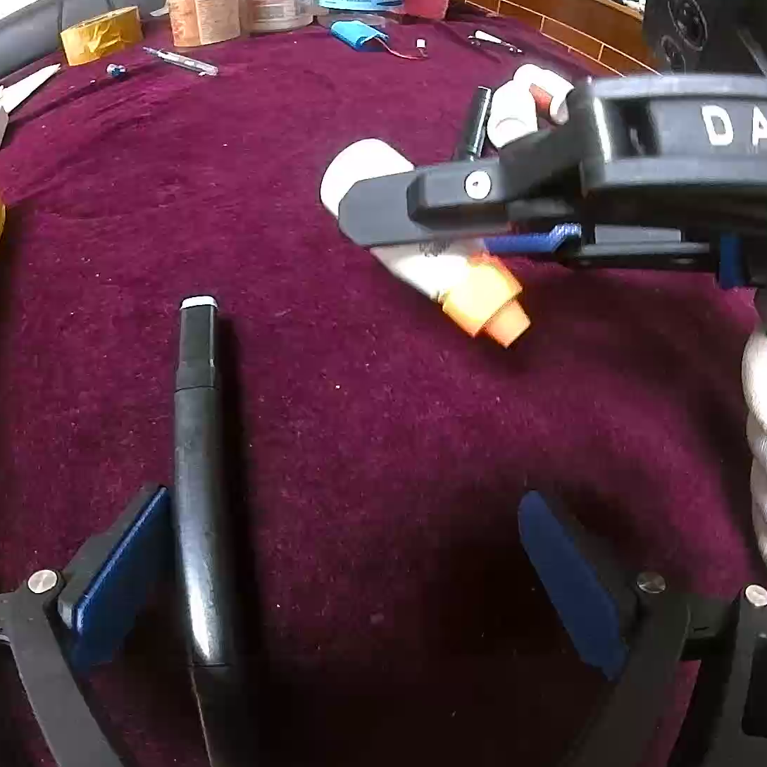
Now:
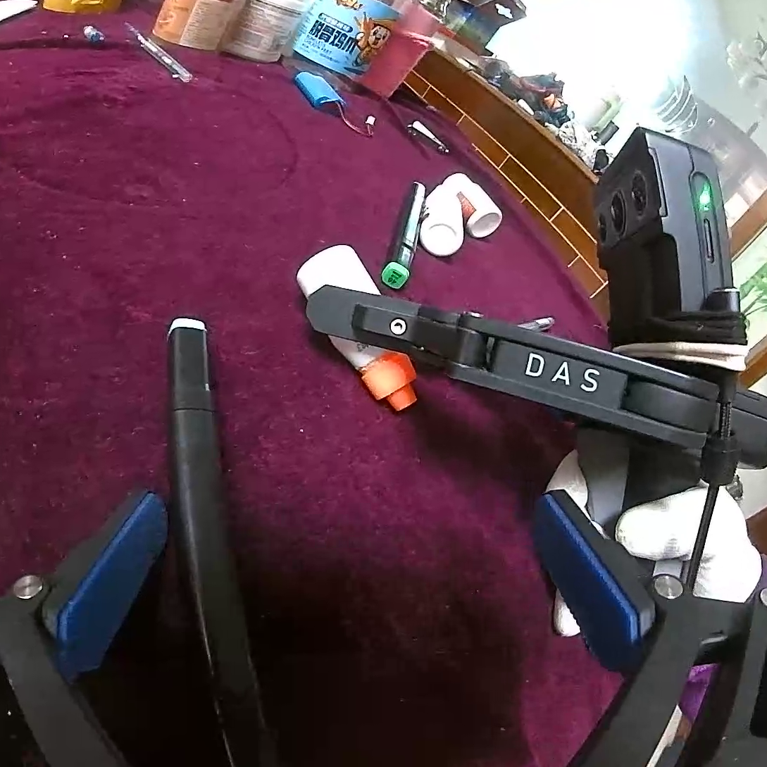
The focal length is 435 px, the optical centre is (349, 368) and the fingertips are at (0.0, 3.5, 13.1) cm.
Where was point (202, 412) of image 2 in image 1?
[201, 386]
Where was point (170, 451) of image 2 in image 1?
[172, 437]
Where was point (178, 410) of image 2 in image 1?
[177, 393]
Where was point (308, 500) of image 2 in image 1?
[345, 467]
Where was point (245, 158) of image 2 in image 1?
[278, 121]
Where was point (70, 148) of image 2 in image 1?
[101, 177]
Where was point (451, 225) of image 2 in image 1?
[519, 117]
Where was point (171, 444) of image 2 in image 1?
[172, 429]
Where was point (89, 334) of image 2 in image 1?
[118, 339]
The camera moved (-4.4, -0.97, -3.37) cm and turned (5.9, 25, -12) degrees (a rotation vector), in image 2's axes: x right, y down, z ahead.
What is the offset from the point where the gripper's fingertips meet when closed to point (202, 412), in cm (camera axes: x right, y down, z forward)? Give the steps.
In image 1: (201, 386)
Lens distortion: small
With the camera's turn undone = (201, 386) rotated by (-5.9, -25, 12) degrees = (-75, 379)
Disparity in x = -75 - 202 = -277 px
Pixels from centre = -75 - 349 = -424 px
Depth = (focal length × move right - pixels from centre × move ahead) / disparity = (435 × (-4.4) - (-424) × (-3.37)) / (-277) = (-1914 - 1428.88) / (-277) = -3342.88 / (-277) = 12.1 cm
Right of the camera ≈ -4.3 cm
Down from the camera ≈ 1.3 cm
From the fingertips = (right, down, depth) - fingertips = (-4.3, 1.3, 12.1) - (0.0, 3.5, 13.1) = (-4.3, -2.2, -1.0) cm
Between the fingers? no
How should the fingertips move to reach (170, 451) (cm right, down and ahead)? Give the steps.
In image 1: (172, 437)
Lens distortion: small
With the camera's turn undone = (172, 437) rotated by (-5.9, -25, 12) degrees = (-150, 440)
Disparity in x = -150 - 170 = -320 px
Pixels from centre = -150 - 349 = -499 px
Depth = (focal length × move right - pixels from centre × move ahead) / disparity = (435 × (-4.4) - (-499) × (-3.37)) / (-320) = (-1914 - 1681.63) / (-320) = -3595.63 / (-320) = 11.2 cm
Right of the camera ≈ -5.0 cm
Down from the camera ≈ 2.3 cm
From the fingertips = (right, down, depth) - fingertips = (-5.0, 2.3, 11.2) - (0.0, 3.5, 13.1) = (-5.0, -1.2, -1.9) cm
Between the fingers? maybe
